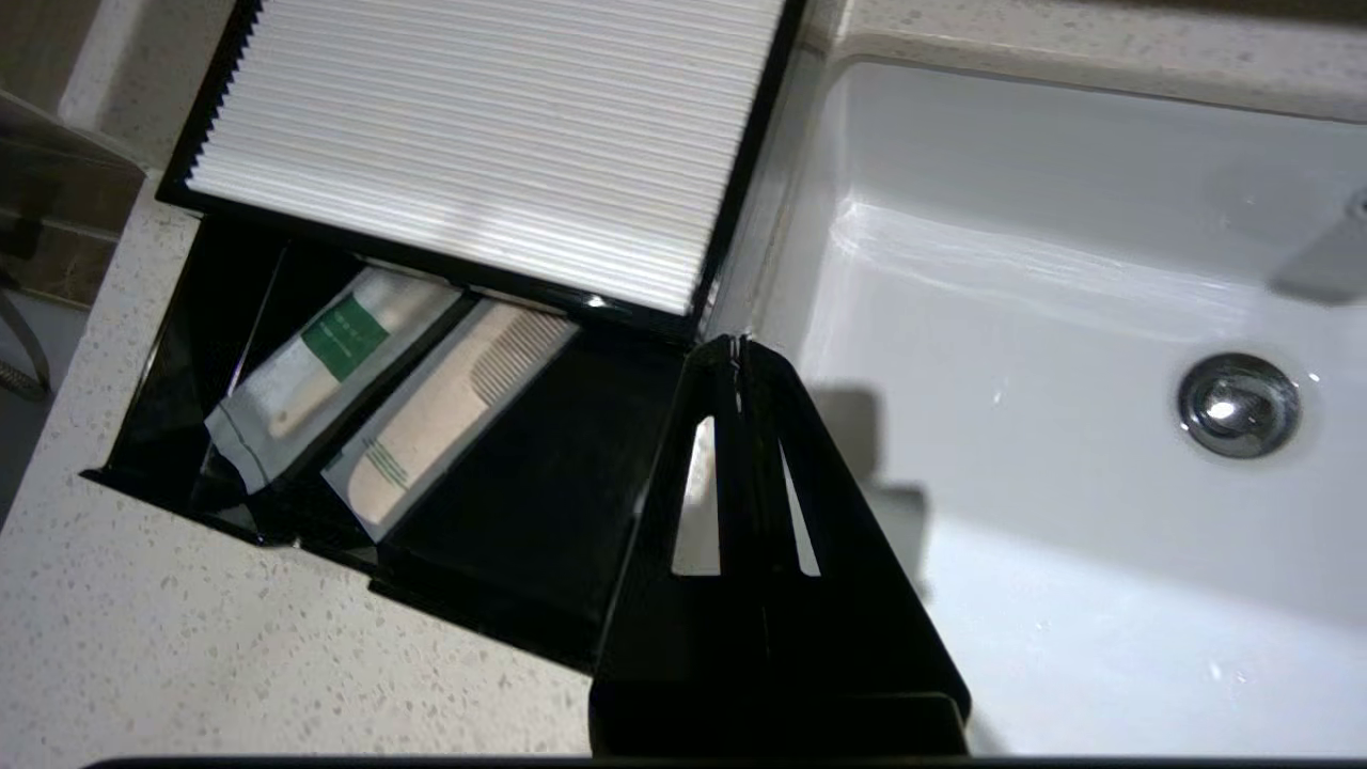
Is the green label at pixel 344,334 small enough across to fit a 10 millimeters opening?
nope
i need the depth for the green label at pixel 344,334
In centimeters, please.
27.1 centimeters
